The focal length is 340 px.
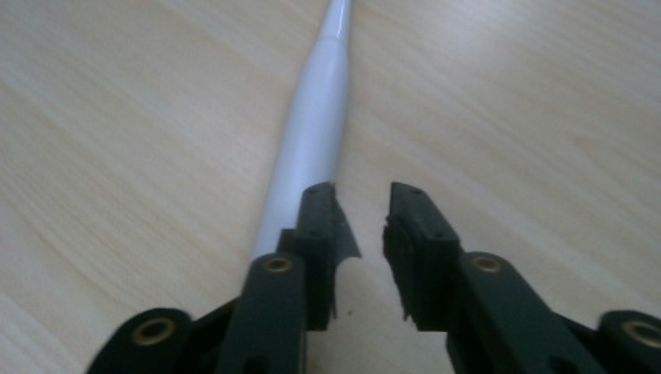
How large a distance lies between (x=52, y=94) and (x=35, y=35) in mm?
40

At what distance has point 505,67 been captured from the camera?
188 millimetres

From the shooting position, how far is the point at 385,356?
0.434 feet

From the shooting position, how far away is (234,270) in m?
0.140

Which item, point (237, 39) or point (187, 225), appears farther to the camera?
point (237, 39)

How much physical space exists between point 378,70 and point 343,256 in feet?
0.329

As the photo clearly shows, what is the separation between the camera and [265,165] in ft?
0.515

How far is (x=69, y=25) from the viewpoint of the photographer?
177mm

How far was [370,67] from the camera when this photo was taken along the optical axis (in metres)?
0.181

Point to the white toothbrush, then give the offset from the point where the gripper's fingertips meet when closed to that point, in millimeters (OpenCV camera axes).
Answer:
(312,141), offset (-16, -26, 32)

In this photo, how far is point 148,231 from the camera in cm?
14.3

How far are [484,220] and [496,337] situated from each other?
0.366ft

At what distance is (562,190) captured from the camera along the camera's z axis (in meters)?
0.163

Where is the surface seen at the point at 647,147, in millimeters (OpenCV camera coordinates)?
(166, -21, 176)

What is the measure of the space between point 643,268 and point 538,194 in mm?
54

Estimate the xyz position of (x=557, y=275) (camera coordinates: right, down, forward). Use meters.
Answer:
(0.100, 0.039, 0.148)

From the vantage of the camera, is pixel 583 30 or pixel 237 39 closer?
pixel 237 39

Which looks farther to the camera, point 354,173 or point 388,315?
point 354,173
